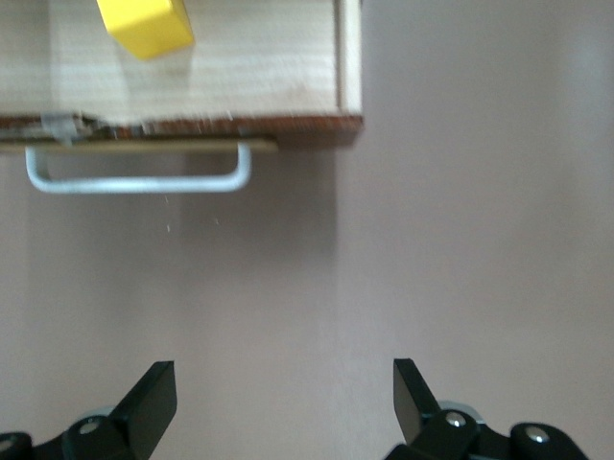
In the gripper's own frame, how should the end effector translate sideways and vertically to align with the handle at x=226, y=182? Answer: left 4.6 centimetres / up 8.2 centimetres
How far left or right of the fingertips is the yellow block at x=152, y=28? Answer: left 10.0 centimetres
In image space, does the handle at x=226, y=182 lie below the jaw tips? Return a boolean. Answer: false
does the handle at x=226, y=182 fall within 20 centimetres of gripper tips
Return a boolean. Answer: true
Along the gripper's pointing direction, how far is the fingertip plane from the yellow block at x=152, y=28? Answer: about 12.3 centimetres
